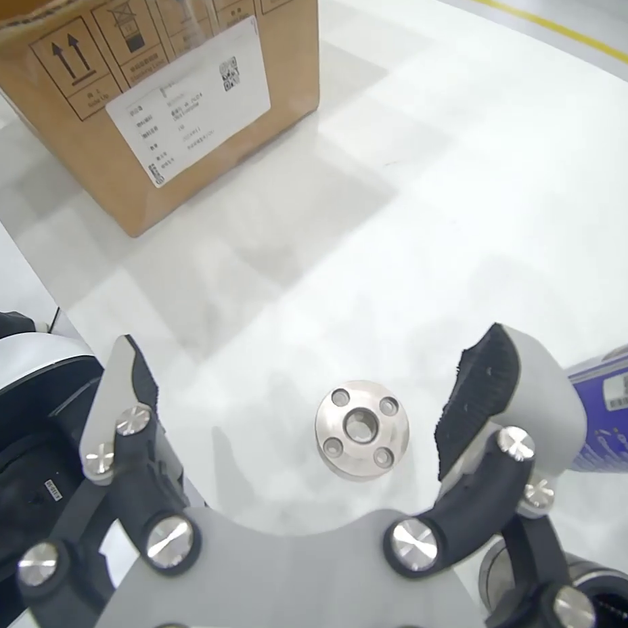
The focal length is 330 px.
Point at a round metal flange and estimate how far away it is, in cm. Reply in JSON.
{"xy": [363, 429], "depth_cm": 20.5}
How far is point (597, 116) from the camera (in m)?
0.297
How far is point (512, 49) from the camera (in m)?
0.344
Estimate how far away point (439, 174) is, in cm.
28.5
